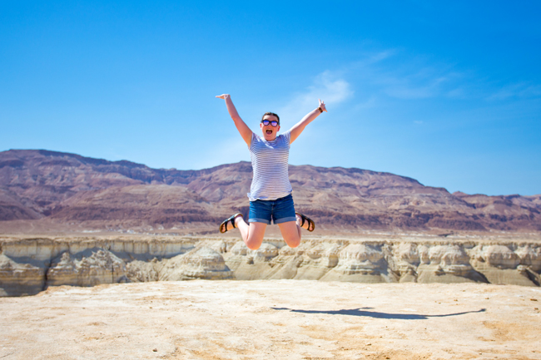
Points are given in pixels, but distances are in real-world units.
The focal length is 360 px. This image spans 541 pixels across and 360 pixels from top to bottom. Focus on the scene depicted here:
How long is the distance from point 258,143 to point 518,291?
7.10 meters

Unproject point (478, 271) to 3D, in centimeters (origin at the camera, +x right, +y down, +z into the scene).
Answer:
(2010, 886, 3525)

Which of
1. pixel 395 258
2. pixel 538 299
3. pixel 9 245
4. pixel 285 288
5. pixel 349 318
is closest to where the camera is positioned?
pixel 349 318

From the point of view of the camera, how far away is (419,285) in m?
10.4

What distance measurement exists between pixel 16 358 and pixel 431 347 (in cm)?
447

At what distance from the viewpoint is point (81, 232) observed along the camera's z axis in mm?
76938

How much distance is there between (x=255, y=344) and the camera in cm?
453

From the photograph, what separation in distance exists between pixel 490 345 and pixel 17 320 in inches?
257

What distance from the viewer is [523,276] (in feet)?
111

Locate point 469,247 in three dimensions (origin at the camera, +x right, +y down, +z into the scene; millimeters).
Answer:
(21188, 7196, 38875)

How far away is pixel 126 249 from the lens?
36.8m

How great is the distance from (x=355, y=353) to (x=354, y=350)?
15 centimetres

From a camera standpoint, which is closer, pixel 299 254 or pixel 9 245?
pixel 9 245

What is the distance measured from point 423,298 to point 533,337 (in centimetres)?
339

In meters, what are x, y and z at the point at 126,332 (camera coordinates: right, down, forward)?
(-1.88, 2.00, 4.77)

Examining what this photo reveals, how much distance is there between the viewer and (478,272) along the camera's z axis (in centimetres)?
3506

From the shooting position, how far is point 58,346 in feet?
13.4

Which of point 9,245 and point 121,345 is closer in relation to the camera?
point 121,345

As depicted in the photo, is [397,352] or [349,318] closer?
[397,352]

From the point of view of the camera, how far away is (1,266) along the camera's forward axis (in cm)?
2216

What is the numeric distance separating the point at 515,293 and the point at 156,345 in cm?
770

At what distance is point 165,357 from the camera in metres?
3.86

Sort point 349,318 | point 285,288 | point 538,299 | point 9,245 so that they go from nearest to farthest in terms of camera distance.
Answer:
point 349,318 < point 538,299 < point 285,288 < point 9,245
